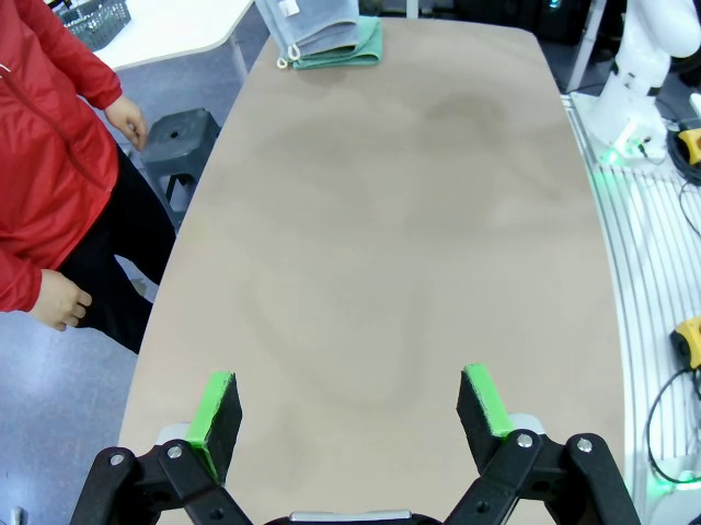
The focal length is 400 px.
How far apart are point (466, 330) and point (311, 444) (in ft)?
0.69

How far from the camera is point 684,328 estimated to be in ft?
1.61

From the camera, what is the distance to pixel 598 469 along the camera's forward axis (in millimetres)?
76

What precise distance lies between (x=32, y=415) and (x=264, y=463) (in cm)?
168.1

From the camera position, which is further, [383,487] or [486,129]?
[486,129]

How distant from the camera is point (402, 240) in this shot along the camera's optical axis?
1.636 ft

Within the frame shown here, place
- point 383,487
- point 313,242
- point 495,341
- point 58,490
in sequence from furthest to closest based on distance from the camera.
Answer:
1. point 58,490
2. point 313,242
3. point 495,341
4. point 383,487

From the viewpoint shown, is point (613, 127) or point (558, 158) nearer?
point (558, 158)

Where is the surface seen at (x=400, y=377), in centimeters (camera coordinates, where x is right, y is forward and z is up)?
(5.6, 41.8, -11.6)

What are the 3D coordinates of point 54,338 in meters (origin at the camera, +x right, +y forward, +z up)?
(-1.363, 1.465, -0.315)

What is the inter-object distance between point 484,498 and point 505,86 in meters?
0.72

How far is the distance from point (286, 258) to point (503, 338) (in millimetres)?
281

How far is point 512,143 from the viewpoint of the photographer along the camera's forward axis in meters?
0.56

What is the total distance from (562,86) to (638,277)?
6.101ft

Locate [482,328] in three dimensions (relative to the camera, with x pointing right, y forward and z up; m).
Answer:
(0.153, 0.435, -0.067)

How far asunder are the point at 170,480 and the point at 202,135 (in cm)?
145.0

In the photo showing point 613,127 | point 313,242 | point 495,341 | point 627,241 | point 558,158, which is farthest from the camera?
point 613,127

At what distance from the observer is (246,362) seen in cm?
43.9

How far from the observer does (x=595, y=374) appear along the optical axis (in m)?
0.39

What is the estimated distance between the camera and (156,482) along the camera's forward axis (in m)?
0.08

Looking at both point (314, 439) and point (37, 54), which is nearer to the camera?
point (314, 439)

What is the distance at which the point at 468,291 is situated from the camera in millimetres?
458

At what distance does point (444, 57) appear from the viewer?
0.68m
